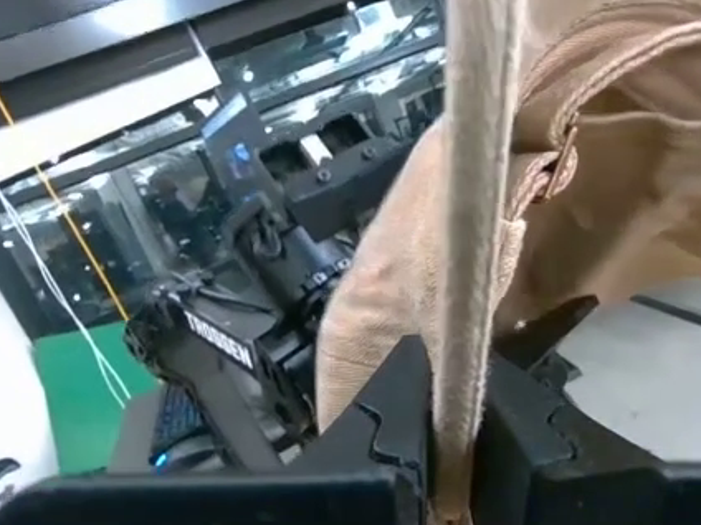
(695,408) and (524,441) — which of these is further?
(695,408)

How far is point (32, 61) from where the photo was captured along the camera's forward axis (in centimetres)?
302.0

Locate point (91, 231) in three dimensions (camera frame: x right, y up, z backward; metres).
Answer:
(-1.589, 0.189, -3.416)

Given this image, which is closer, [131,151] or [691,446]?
[691,446]

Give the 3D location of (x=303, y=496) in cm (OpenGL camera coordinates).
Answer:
(-0.3, -1.5, -3.5)

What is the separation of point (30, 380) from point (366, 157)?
368.9 centimetres

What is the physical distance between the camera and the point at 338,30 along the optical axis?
3.354 meters

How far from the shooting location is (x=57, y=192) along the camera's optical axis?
3.340 meters

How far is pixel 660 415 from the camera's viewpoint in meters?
1.877

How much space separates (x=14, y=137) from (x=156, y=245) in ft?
3.178

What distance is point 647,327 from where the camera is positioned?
7.896 feet

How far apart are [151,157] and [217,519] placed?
3.611m

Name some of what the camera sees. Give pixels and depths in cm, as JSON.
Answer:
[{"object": "brim", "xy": [472, 215], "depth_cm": 6.5}]

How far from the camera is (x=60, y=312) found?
3.472 m

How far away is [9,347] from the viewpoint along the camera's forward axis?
10.754 ft

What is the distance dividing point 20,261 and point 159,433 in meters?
2.832

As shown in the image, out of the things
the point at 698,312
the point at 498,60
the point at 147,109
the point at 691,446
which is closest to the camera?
the point at 498,60

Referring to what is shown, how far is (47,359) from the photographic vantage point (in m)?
3.316
